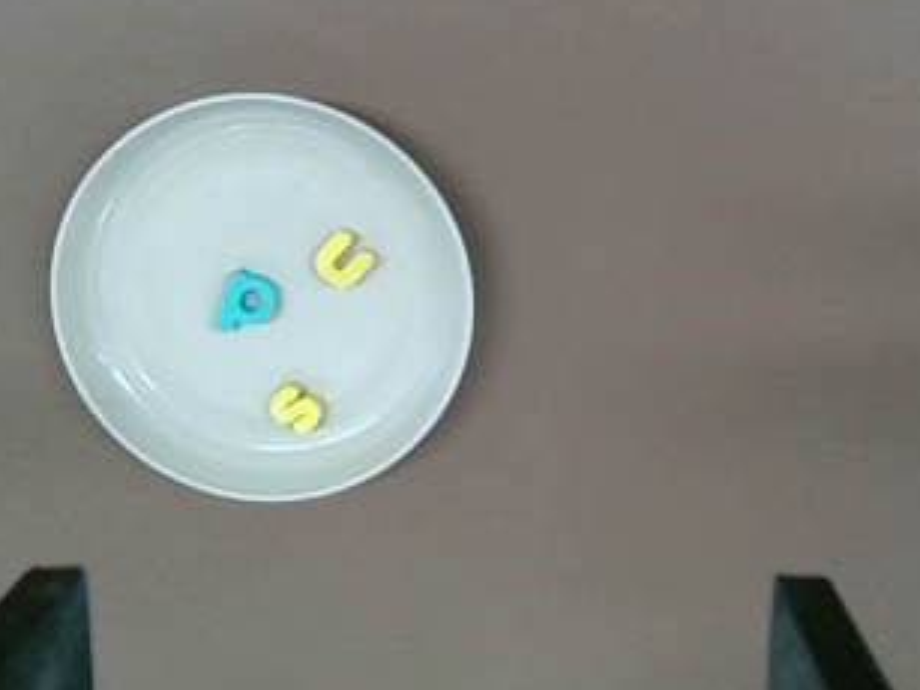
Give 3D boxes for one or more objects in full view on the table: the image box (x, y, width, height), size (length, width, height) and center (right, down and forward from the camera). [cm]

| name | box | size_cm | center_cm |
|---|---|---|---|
| white plate | [51, 93, 422, 408] | [19.3, 19.2, 1.8] | [-9.2, -2.2, 56.4] |

